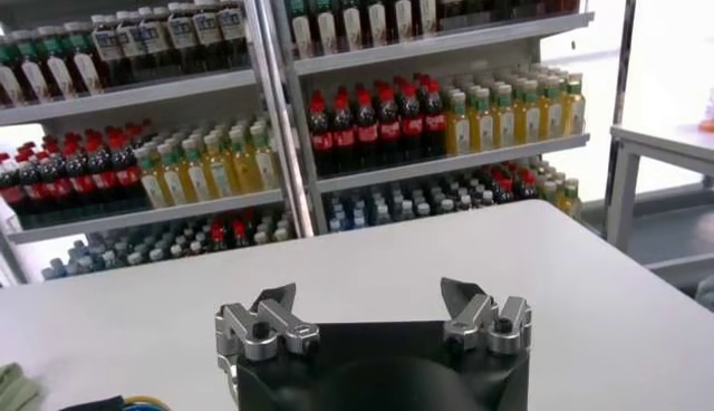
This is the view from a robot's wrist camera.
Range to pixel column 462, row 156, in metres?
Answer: approx. 1.155 m
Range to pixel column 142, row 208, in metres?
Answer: approx. 1.173 m
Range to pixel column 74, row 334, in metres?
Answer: approx. 0.501 m
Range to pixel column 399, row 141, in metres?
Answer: approx. 1.162 m
